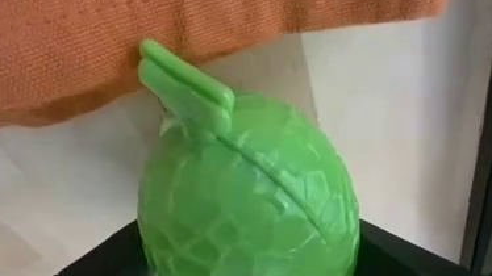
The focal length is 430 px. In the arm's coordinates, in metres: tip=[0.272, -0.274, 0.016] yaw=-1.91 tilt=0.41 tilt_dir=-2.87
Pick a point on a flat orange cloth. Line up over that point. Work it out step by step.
Flat orange cloth: at (63, 8)
Spot straight below the gripper: (262, 238)
Offset right in the picture ~ -0.036 m
Offset up in the picture ~ 0.059 m
Picture right, in the arm's axes = (cos(yaw), sin(yaw)) = (cos(-1.91), sin(-1.91)) = (-0.333, -0.943)
Picture up, in the arm's axes = (-sin(yaw), cos(yaw)) = (0.943, -0.333)
Move = offset right * picture right + offset up * picture up = -0.036 * (-0.333, -0.943) + 0.059 * (0.943, -0.333) = (0.068, 0.014) m
Goal = tip + move = (0.272, -0.274) + (0.068, 0.014) = (0.340, -0.260) m
Distance to move = sqrt(0.068**2 + 0.014**2) = 0.069 m
Lined up before moving (within 0.02 m)? 0.069 >= 0.02, so no
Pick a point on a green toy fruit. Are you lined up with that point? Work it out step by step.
Green toy fruit: at (247, 231)
Spot straight below the gripper: (262, 238)
Offset right in the picture ~ -0.012 m
Offset up in the picture ~ 0.027 m
Picture right, in the arm's axes = (cos(yaw), sin(yaw)) = (cos(-1.91), sin(-1.91)) = (-0.333, -0.943)
Picture up, in the arm's axes = (-sin(yaw), cos(yaw)) = (0.943, -0.333)
Move = offset right * picture right + offset up * picture up = -0.012 * (-0.333, -0.943) + 0.027 * (0.943, -0.333) = (0.029, 0.002) m
Goal = tip + move = (0.272, -0.274) + (0.029, 0.002) = (0.301, -0.272) m
Distance to move = sqrt(0.029**2 + 0.002**2) = 0.029 m
Lined up (within 0.02 m)? 0.029 >= 0.02, so no
